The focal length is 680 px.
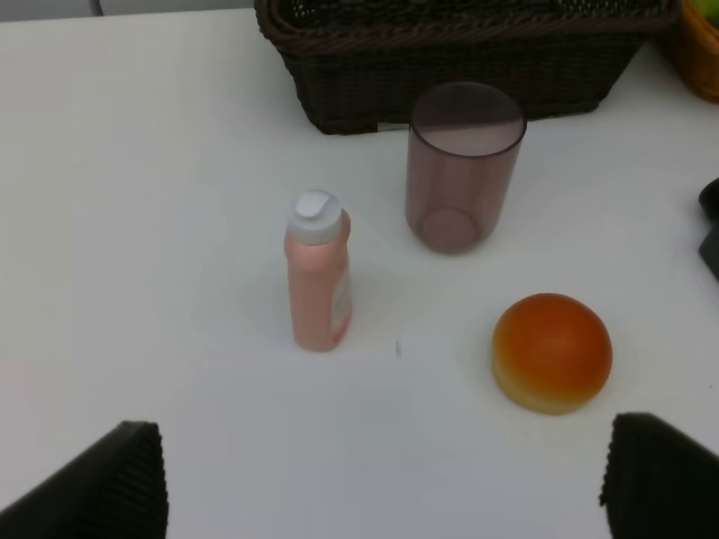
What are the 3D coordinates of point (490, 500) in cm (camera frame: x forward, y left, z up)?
(36.7, -6.7, -12.1)

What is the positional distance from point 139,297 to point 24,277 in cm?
7.7

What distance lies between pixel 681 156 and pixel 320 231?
33.7cm

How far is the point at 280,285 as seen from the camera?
44.7 centimetres

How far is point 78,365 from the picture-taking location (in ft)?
1.336

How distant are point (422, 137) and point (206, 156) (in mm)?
198

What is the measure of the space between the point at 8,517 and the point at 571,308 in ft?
1.104

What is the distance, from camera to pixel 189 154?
51.5cm

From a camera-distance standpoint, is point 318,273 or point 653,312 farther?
point 653,312

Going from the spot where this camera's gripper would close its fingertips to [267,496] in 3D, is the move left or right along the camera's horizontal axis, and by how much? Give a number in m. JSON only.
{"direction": "left", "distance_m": 0.055}

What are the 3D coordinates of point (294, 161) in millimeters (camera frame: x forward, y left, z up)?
(515, 53, 86)

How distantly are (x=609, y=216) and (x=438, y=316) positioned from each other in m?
0.155

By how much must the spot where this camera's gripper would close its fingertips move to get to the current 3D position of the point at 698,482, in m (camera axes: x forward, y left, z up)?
(-0.030, -0.042, 0.002)

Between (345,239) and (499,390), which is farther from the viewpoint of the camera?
(499,390)

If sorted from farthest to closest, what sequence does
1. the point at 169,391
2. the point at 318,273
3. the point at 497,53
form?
the point at 497,53, the point at 169,391, the point at 318,273

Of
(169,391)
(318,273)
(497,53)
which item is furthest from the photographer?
(497,53)

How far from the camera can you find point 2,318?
0.425m

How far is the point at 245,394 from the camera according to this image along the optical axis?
1.311 feet

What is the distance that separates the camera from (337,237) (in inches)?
13.52

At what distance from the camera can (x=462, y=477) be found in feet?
1.227

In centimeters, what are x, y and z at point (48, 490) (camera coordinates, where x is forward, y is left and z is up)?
(9.5, 4.4, -3.0)

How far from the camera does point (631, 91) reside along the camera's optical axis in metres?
0.574

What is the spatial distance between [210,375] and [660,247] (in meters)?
0.313

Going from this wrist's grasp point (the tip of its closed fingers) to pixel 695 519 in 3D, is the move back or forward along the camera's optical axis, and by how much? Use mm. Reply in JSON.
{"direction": "back", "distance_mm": 31}

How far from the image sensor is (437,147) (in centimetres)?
40.6

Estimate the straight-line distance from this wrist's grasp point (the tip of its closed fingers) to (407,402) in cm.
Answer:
28.0

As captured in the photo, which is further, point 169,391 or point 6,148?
point 6,148
